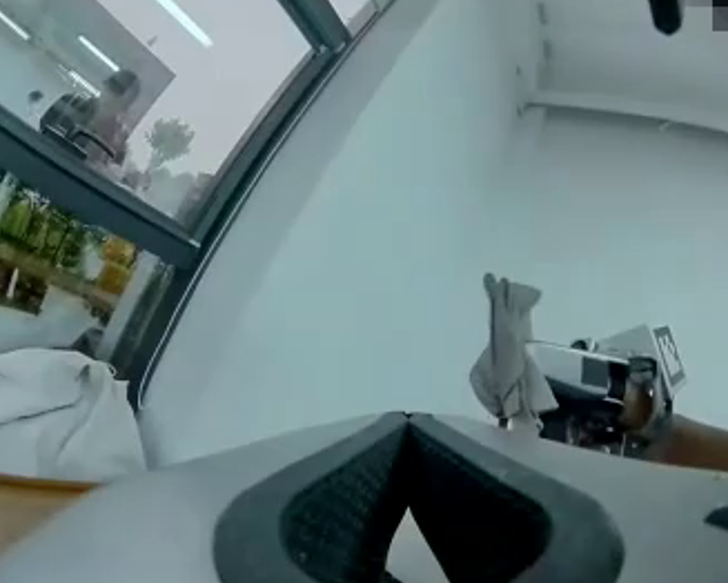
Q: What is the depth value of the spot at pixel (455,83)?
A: 108.4 cm.
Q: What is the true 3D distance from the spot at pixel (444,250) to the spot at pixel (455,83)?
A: 67.2 cm.
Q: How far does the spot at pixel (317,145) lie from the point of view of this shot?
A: 83.5 cm.
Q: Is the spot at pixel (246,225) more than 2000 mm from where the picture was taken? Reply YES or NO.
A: NO.
